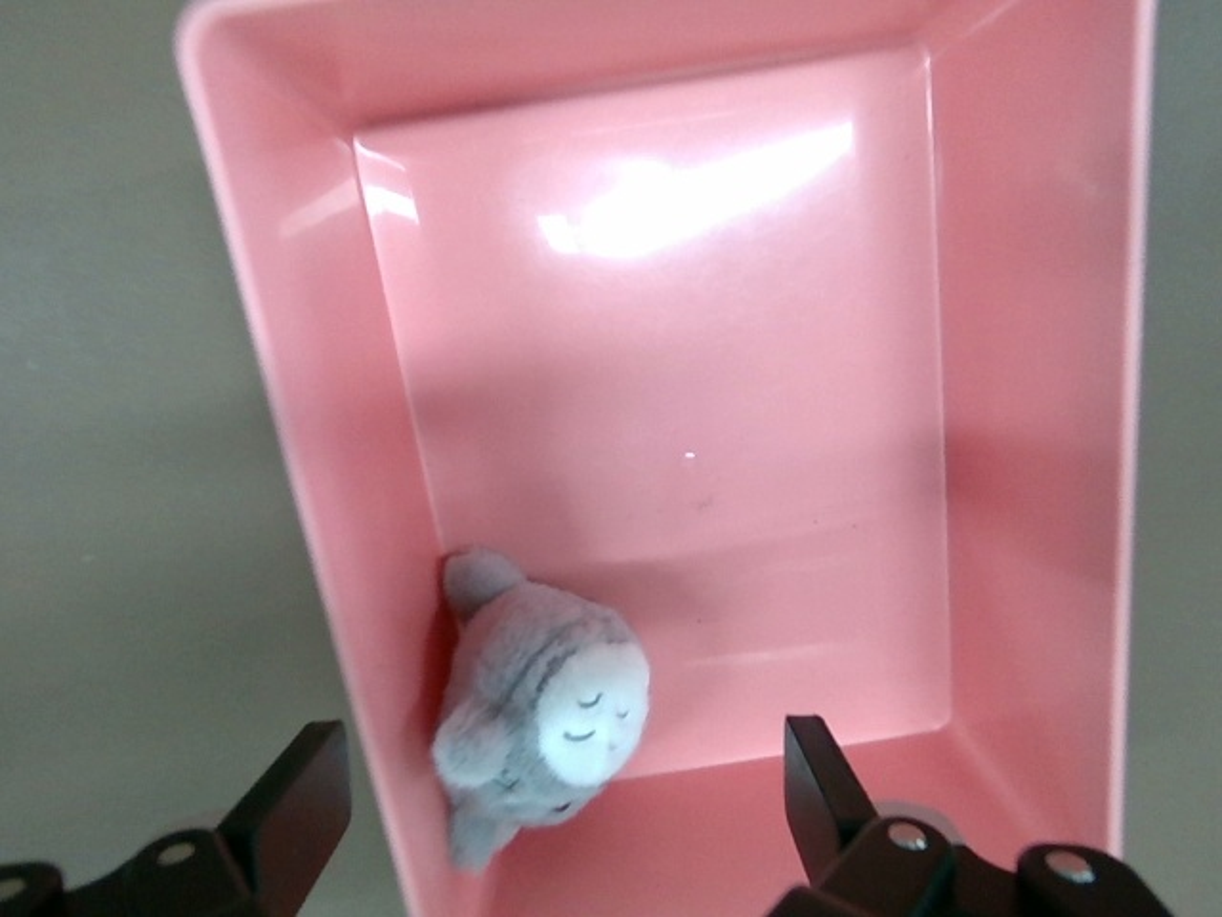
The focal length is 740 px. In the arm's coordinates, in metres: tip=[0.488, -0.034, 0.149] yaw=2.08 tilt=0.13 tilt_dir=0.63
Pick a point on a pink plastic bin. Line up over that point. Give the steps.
Pink plastic bin: at (289, 344)
Where the gripper would land: (580, 515)
Error right in the picture ≈ -0.081 m
Error up in the picture ≈ 0.081 m
Picture right, in the arm's axes = (cos(yaw), sin(yaw)) = (cos(2.08), sin(2.08)) = (-0.487, 0.873)
Picture up, in the arm's axes = (-sin(yaw), cos(yaw)) = (-0.873, -0.487)
Move = error right · picture right + error up · picture up = -0.081 · (-0.487, 0.873) + 0.081 · (-0.873, -0.487) = (-0.031, -0.110) m
Target = tip + move = (0.488, -0.034) + (-0.031, -0.110) = (0.457, -0.144) m
Length of the move = √((-0.031)² + (-0.110)²) = 0.114 m
Lined up already (within 0.02 m)? 0.114 ≥ 0.02, so no
